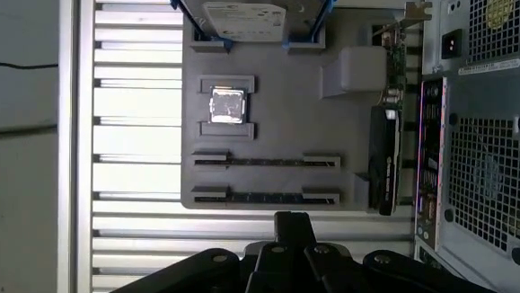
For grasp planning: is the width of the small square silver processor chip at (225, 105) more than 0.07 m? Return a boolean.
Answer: false
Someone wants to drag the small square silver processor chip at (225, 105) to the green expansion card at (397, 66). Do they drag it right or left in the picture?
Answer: right
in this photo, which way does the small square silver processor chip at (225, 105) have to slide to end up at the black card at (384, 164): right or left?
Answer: right
